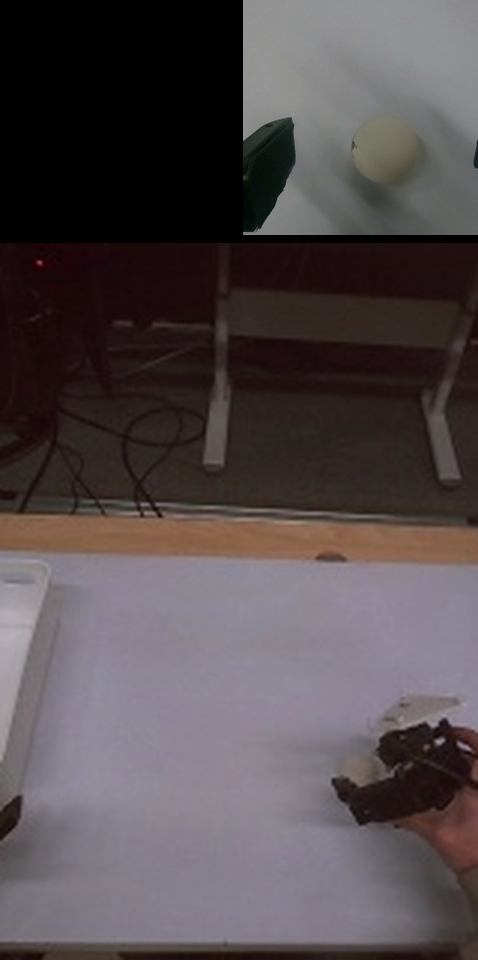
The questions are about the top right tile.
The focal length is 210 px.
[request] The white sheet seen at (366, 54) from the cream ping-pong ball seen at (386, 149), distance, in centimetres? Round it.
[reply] 9 cm.
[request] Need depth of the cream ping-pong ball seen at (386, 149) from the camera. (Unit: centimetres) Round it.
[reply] 11 cm.
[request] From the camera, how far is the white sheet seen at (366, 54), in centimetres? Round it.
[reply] 18 cm.
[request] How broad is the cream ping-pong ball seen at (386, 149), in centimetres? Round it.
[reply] 4 cm.
